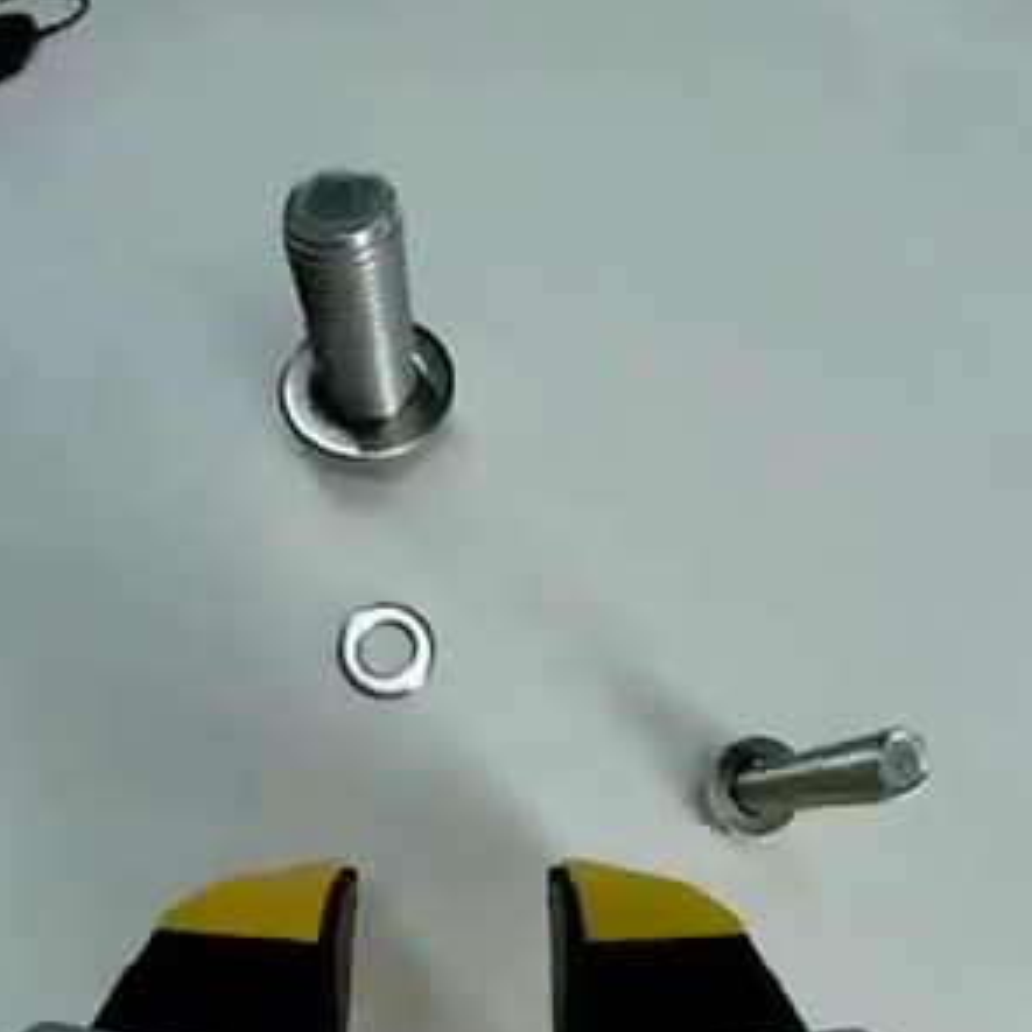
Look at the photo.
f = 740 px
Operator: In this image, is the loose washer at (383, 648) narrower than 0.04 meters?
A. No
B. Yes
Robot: B
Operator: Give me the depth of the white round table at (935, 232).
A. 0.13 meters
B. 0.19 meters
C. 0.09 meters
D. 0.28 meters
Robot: B
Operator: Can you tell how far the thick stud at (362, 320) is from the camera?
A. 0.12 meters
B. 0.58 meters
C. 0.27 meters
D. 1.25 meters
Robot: A
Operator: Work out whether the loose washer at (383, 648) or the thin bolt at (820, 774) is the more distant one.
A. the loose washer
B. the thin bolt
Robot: A
